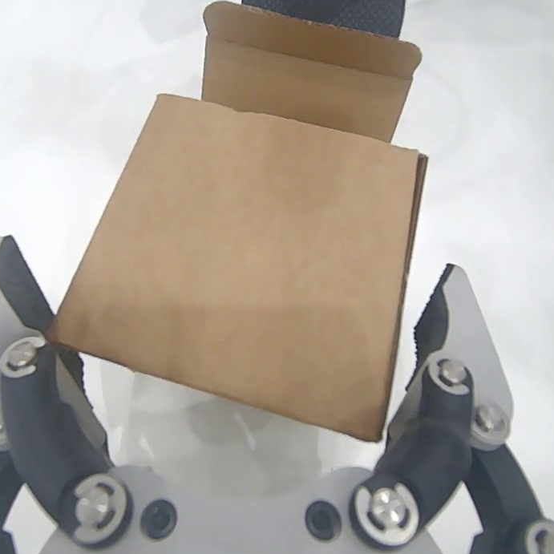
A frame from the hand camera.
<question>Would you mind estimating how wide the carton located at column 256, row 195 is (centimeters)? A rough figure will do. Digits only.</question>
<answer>8</answer>
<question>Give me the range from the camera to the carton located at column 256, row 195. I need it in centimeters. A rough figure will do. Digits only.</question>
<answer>11</answer>
